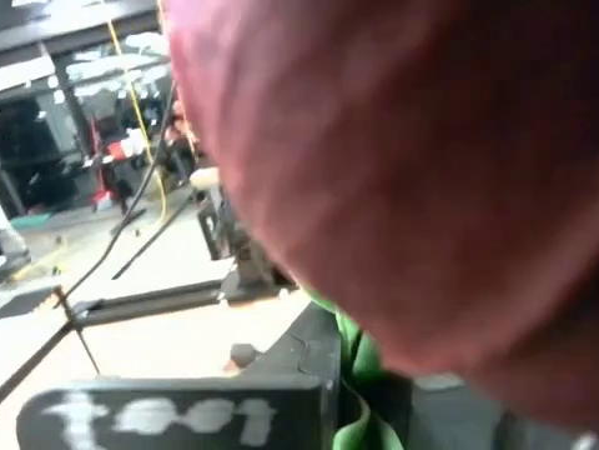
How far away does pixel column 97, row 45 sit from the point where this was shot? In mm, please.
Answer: Looks like 4008 mm.
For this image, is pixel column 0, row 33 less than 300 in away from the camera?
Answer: yep
